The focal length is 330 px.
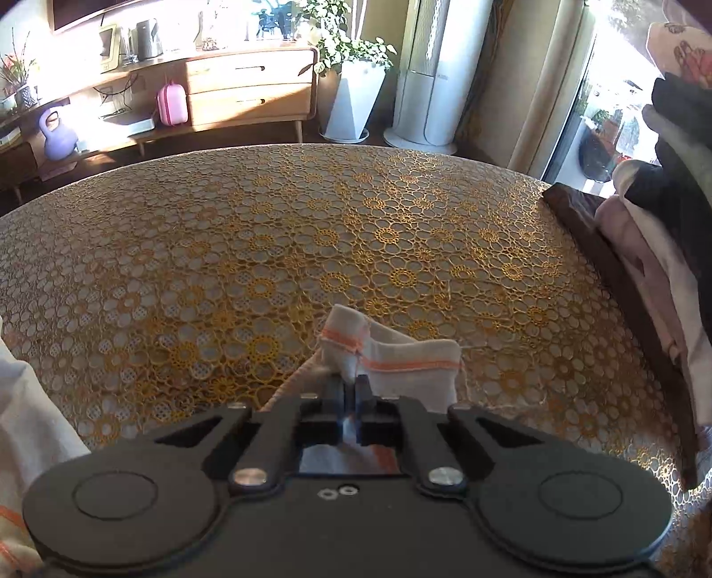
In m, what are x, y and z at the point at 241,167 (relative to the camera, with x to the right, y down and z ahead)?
(-0.112, -0.139, 0.302)

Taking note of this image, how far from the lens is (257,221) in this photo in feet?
0.821

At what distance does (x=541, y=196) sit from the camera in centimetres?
33.7

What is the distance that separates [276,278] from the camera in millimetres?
216

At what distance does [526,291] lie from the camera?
9.11 inches

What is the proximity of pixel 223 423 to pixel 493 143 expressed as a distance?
1.571 meters

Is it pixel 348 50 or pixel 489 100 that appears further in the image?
pixel 489 100

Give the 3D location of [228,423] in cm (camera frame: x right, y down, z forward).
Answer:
(-3.1, 3.0, 7.5)

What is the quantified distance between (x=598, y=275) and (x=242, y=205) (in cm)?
34.1

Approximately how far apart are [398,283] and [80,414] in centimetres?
22.4

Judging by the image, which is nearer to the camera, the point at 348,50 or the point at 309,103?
the point at 348,50

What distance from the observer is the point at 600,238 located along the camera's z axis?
0.880 feet

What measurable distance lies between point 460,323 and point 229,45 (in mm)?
1479

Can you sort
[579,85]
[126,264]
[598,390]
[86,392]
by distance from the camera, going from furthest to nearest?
[579,85] > [126,264] > [598,390] > [86,392]

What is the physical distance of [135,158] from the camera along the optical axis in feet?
3.962

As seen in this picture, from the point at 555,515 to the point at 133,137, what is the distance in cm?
162.8

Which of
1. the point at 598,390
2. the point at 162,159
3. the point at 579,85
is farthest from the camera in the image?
the point at 579,85

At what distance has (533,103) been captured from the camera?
3.174 feet

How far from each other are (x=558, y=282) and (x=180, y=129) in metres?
1.439

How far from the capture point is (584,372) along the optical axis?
189mm

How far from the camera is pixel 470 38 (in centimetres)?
95.3

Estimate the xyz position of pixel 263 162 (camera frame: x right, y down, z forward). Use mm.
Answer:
(-91, -148, 311)
